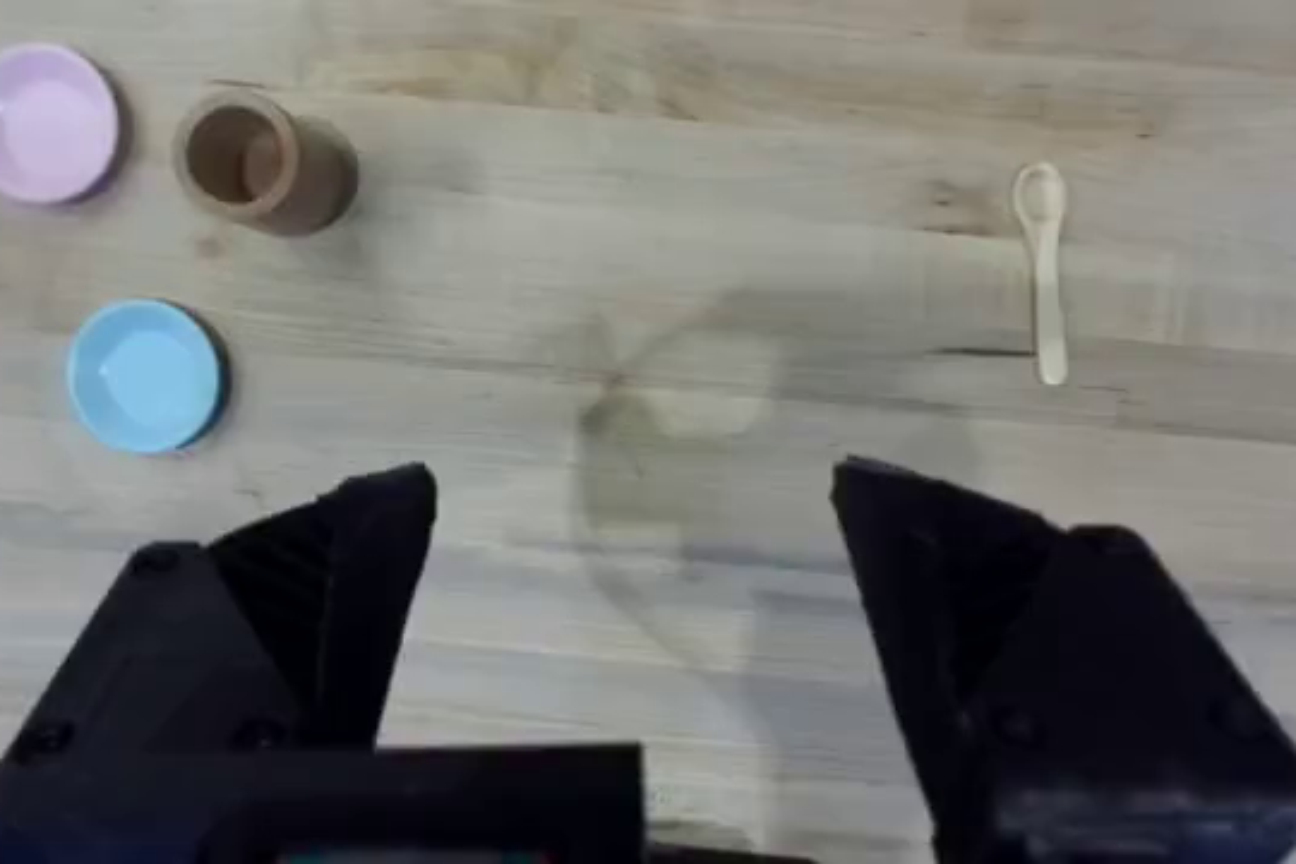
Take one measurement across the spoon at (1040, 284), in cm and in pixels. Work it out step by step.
True size ≈ 10.8 cm
Edge pixels: (1040, 164), (1040, 378)
Size in pixels = 378 − 164 = 214 px
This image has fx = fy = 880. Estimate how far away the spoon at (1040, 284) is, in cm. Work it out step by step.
Depth = focal length × true size / size in pixels = 880 × 10.8 / 214 = 44.4 cm
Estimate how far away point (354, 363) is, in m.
0.456
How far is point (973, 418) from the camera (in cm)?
45.1
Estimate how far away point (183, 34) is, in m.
0.445
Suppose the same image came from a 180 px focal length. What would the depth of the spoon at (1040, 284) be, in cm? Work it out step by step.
Depth = focal length × true size / size in pixels = 180 × 10.8 / 214 = 9.1 cm
